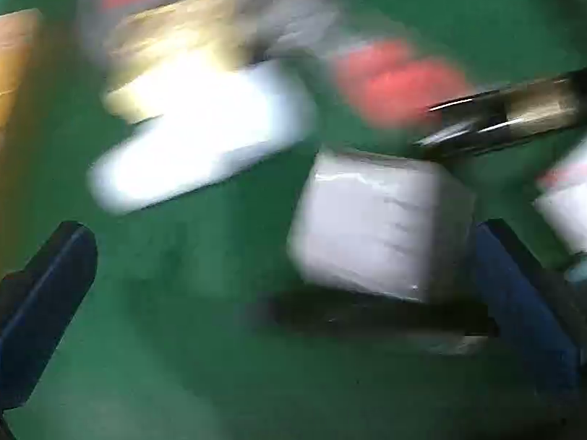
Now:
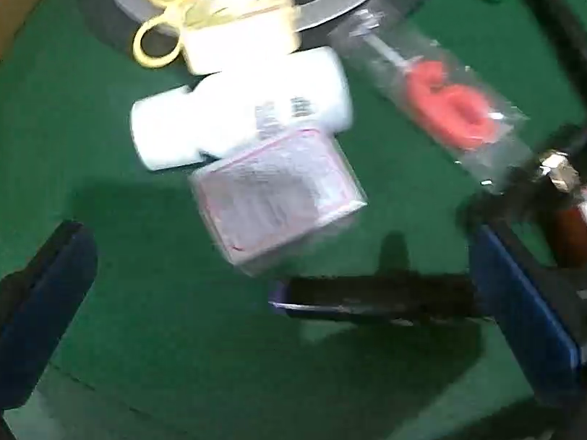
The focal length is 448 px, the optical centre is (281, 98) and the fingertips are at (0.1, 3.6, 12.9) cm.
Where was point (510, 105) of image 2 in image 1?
[478, 74]
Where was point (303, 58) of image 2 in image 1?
[245, 76]
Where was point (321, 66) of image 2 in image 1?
[263, 82]
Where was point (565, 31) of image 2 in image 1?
out of view
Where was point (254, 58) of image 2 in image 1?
[201, 88]
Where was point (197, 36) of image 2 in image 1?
[146, 85]
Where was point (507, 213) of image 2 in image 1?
[491, 208]
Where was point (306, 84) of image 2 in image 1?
[251, 104]
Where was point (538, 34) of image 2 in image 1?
out of view
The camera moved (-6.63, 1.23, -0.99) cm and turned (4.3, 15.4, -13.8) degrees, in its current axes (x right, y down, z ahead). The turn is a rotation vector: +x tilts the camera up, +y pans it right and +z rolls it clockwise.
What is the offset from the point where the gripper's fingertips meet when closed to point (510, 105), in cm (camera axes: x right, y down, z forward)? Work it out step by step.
Match in image 1: (478, 74)
Lens distortion: significant, but it mostly cancels in the depth
Corrected for the turn = (478, 74) rotated by (-4.3, -15.4, 13.8) degrees = (344, 138)
Parallax in x = 344 − 510 = -166 px
Pixels from centre = 344 − 281 = 63 px
Depth = (focal length × move right − pixels from centre × move ahead) ÷ parallax = (448 × (-6.63) − 63 × (-0.99)) ÷ (-166) = (-2970.24 − (-62.37)) ÷ (-166) = -2907.87 ÷ (-166) = 17.5 cm
Right of the camera ≈ 9.9 cm
Down from the camera ≈ 0.3 cm
Offset = (right, down, depth) − fingertips = (9.9, 0.3, 17.5) − (0.1, 3.6, 12.9) = (9.8, -3.3, 4.6) cm
Between the fingers? no
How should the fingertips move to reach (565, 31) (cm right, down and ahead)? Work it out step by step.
Match in image 1: out of view, so can't triangulate
Estimated depth ≈ 17.9 cm
Right of the camera ≈ 13.4 cm
Down from the camera ≈ -3.2 cm
Offset = (right, down, depth) − fingertips = (13.4, -3.2, 17.9) − (0.1, 3.6, 12.9) = (13.3, -6.8, 5.0) cm
Between the fingers? no
